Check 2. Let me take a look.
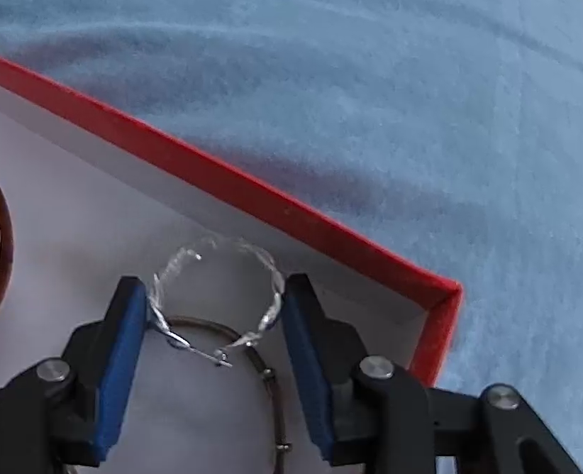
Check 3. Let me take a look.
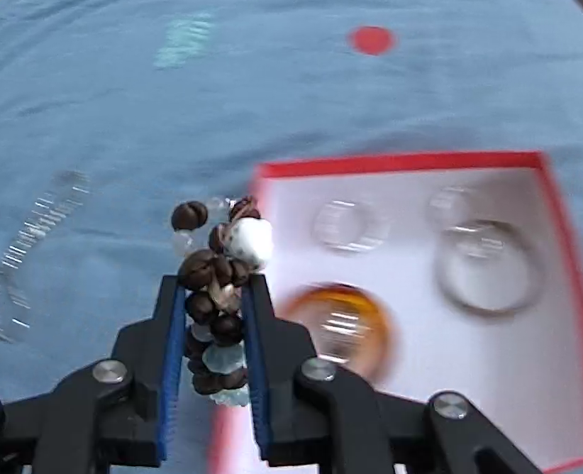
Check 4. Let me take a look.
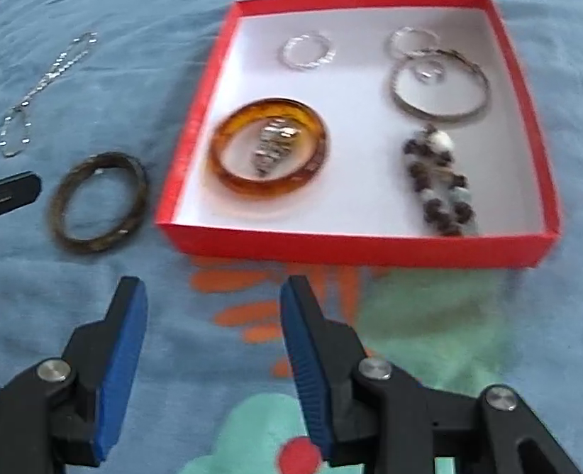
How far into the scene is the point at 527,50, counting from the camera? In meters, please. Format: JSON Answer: {"answer_m": 0.269}
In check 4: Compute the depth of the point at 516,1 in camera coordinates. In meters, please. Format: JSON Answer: {"answer_m": 0.294}
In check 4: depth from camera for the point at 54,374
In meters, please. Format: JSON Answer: {"answer_m": 0.072}
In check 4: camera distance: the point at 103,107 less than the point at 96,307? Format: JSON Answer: {"answer": false}
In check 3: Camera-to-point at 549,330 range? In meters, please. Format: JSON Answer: {"answer_m": 0.238}
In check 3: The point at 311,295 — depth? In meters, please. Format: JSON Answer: {"answer_m": 0.272}
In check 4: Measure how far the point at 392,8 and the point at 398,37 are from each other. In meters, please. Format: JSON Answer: {"answer_m": 0.023}
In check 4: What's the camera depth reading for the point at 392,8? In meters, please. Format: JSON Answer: {"answer_m": 0.290}
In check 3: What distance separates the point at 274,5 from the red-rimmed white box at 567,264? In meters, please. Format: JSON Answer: {"answer_m": 0.397}
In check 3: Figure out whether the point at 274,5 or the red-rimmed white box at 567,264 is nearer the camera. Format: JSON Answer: {"answer": "red-rimmed white box at 567,264"}
